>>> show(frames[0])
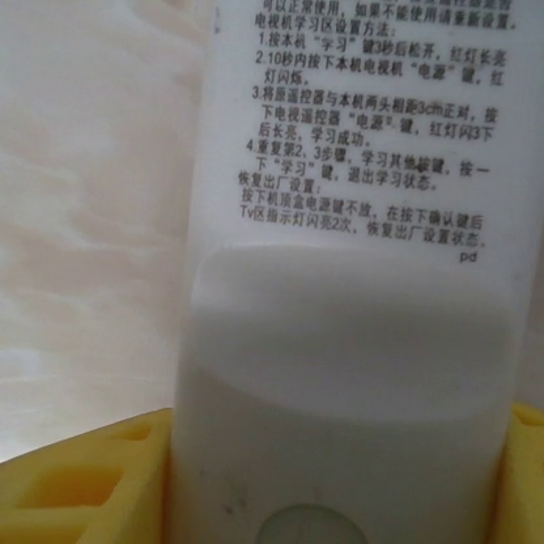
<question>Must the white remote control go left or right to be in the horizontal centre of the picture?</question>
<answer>left</answer>
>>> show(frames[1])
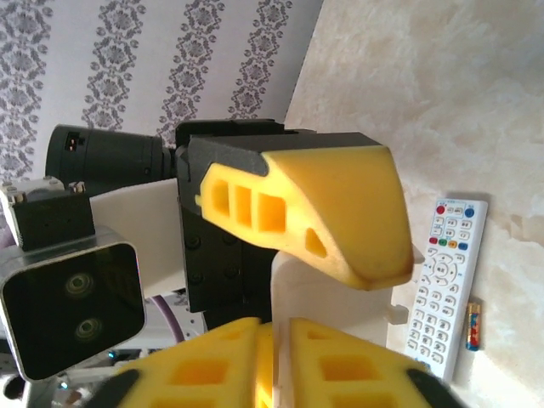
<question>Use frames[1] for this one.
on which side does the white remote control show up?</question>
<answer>right</answer>
